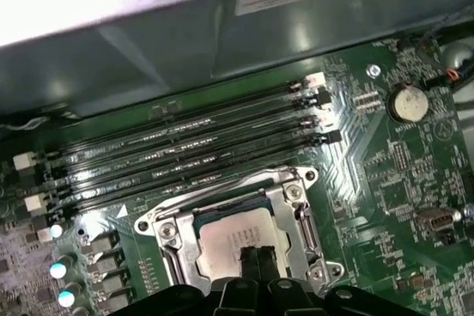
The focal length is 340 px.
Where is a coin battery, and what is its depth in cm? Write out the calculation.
Location: (407, 101)
Opposite edges: (388, 103), (428, 103)
Size in pixels = 428 − 388 = 40 px
Real size ≈ 2.3 cm
Depth = focal length × real size / size in pixels = 340 × 2.3 / 40 = 19.5 cm
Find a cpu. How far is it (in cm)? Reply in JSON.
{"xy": [231, 239], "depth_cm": 17.9}
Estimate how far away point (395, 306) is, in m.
0.094
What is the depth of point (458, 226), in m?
0.200
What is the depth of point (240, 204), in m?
0.181
